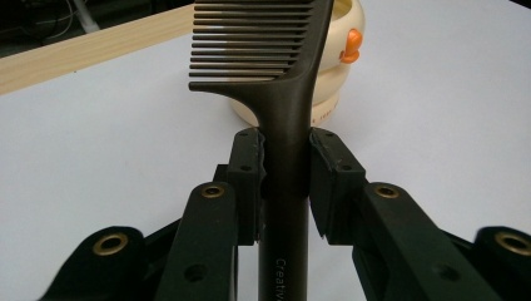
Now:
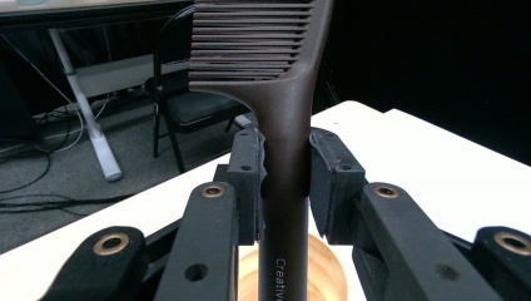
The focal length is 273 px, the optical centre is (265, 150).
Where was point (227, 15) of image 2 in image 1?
moved
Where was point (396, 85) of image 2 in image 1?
out of view
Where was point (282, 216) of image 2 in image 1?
moved
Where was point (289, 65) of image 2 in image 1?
moved
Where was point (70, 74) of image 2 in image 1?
out of view
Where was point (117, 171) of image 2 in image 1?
hidden
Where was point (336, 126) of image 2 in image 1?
out of view
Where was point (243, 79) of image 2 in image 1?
moved
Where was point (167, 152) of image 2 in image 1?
hidden
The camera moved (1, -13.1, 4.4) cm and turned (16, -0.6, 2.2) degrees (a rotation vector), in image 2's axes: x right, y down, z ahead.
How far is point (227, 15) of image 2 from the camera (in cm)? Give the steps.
Same point in image 1: it moved, so can't triangulate
Depth ~ 9.8 cm
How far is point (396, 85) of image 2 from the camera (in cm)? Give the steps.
Same point in image 1: out of view, so can't triangulate
Depth ~ 114.8 cm
